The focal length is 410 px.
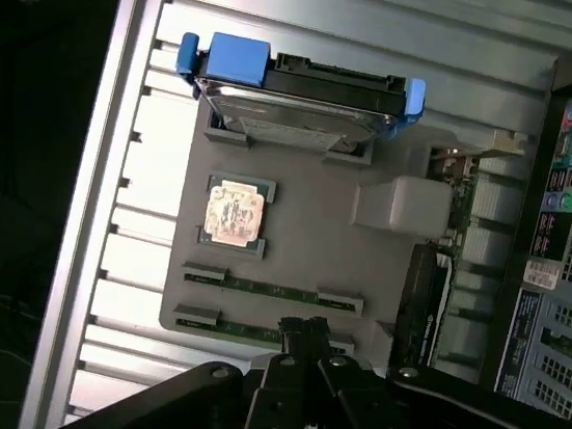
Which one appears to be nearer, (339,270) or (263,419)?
(263,419)

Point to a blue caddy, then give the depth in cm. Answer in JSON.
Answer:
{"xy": [300, 88], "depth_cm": 19.0}

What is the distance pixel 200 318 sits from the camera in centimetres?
31.7

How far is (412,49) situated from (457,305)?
224 mm

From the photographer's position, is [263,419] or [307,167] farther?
[307,167]

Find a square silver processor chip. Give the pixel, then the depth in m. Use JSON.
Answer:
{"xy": [235, 213], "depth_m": 0.324}

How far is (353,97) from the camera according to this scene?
0.190 meters

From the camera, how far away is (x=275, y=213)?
1.107 ft

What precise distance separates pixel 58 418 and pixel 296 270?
240mm

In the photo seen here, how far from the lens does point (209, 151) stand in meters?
0.336

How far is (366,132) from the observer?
21.5 centimetres

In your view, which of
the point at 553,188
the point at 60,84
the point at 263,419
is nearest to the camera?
the point at 263,419

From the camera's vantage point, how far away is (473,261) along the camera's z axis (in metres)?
0.353

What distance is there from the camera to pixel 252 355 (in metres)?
0.349

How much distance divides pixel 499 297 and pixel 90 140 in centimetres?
36.6

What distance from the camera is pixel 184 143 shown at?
0.341 metres

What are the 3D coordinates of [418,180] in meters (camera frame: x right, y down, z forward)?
(0.066, -0.017, 0.203)

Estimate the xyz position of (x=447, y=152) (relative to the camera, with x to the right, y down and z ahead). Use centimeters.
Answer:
(11.6, -4.5, 29.1)

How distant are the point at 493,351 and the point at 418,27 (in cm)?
28.0
